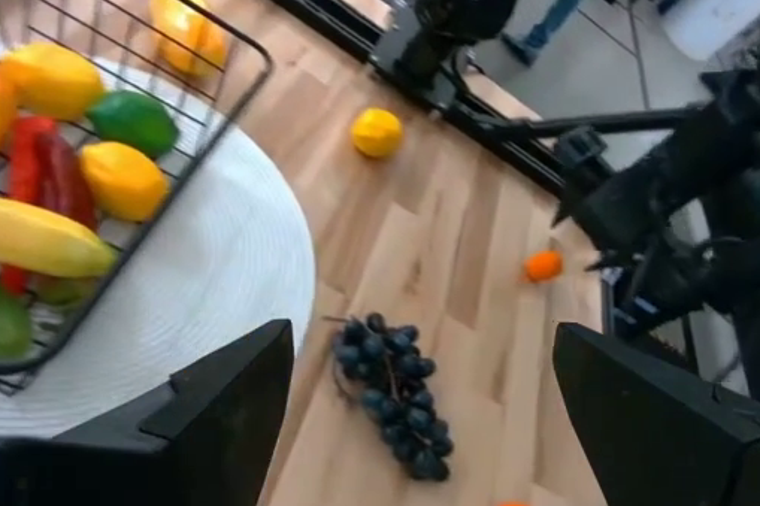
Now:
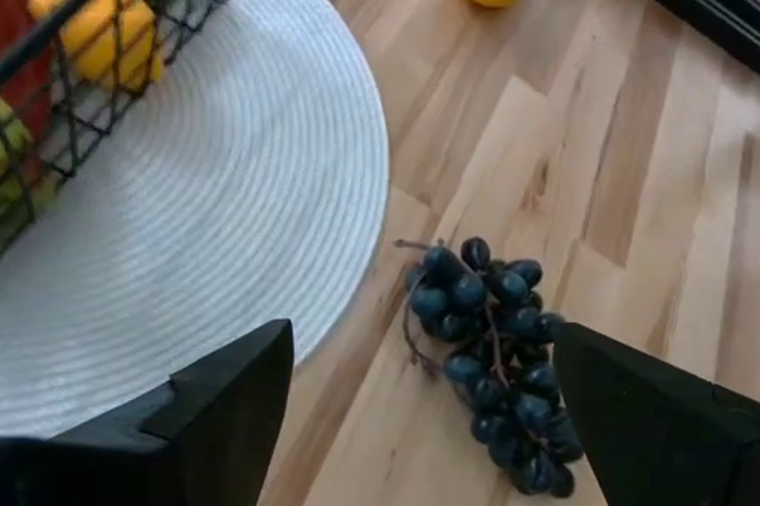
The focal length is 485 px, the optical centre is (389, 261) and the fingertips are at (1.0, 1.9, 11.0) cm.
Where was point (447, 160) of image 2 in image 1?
[353, 262]
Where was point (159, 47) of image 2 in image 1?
[163, 194]
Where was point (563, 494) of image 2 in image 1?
[442, 478]
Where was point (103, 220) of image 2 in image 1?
[130, 311]
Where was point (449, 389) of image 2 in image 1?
[363, 413]
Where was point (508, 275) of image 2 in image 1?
[398, 336]
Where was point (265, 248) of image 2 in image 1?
[237, 324]
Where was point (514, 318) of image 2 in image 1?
[402, 361]
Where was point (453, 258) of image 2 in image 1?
[361, 325]
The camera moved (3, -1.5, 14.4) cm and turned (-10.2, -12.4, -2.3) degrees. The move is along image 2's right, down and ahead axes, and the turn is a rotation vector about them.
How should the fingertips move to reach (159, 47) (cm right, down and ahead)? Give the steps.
Same point in image 1: (163, 194)
Lens distortion: small
Without the rotation = (163, 194) rotated by (10.2, 12.4, 2.3) degrees = (279, 104)
Shift in x = 279 - 159 = 120 px
Pixels from centre = 279 - 389 = -110 px
Depth = (focal length * move right - pixels from centre * move ahead) / shift = (485 * 3 - (-110) * 14.4) / 120 = (1455 - (-1584)) / 120 = 3039 / 120 = 25.3 cm
Right of the camera ≈ -12.2 cm
Down from the camera ≈ -11.3 cm
From the fingertips = (right, down, depth) - fingertips = (-12.2, -11.3, 25.3) - (1.0, 1.9, 11.0) = (-13.2, -13.2, 14.3) cm
Is that point where the fingertips would close? no
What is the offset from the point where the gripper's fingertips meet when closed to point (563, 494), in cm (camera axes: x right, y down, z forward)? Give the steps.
Same point in image 1: (442, 478)
Lens distortion: small
Without the rotation = (442, 478) rotated by (10.2, 12.4, 2.3) degrees = (539, 392)
Shift in y = 392 - 494 = -102 px
Pixels from centre = 392 - 261 = 131 px
Depth = (focal length * move down - pixels from centre * move ahead) / shift = (485 * (-1.5) - 131 * 14.4) / (-102) = (-727.5 - 1886.4) / (-102) = -2613.9 / (-102) = 25.6 cm
Right of the camera ≈ 9.3 cm
Down from the camera ≈ 12.5 cm
From the fingertips = (right, down, depth) - fingertips = (9.3, 12.5, 25.6) - (1.0, 1.9, 11.0) = (8.3, 10.6, 14.6) cm
Is that point where the fingertips would close? no
